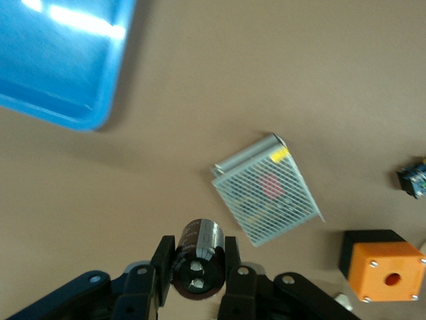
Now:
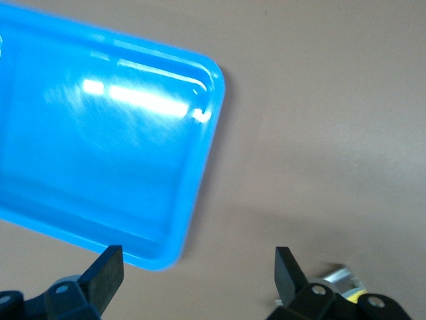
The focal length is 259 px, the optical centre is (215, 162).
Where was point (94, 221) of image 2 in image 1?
[6, 80]
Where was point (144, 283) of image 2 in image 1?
[71, 152]
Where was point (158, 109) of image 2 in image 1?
out of view
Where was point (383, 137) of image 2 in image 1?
out of view
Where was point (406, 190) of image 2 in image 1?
[335, 56]
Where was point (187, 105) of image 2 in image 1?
out of view
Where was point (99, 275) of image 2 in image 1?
on the gripper
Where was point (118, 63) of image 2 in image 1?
out of view
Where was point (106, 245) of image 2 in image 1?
[20, 102]
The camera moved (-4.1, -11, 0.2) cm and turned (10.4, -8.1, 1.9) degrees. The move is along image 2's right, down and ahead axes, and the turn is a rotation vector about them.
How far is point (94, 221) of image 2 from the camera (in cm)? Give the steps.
Same point in image 1: (6, 80)
Lens distortion: small
Without the rotation = (6, 80) rotated by (-10.4, 8.1, -1.9) degrees = (65, 140)
Parallax in y = 140 - 221 = -81 px
Pixels from centre = 140 - 162 = -22 px
Depth = (focal length * move down - pixels from centre * move ahead) / parallax = (259 * (-11) - (-22) * 0.2) / (-81) = (-2849 - (-4.4)) / (-81) = -2844.6 / (-81) = 35.1 cm
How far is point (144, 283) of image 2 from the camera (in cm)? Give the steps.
Same point in image 1: (71, 152)
Lens distortion: small
Without the rotation = (71, 152) rotated by (-10.4, 8.1, -1.9) degrees = (115, 202)
Parallax in y = 202 - 283 = -81 px
Pixels from centre = 202 - 162 = 40 px
Depth = (focal length * move down - pixels from centre * move ahead) / parallax = (259 * (-11) - 40 * 0.2) / (-81) = (-2849 - 8) / (-81) = -2857 / (-81) = 35.3 cm
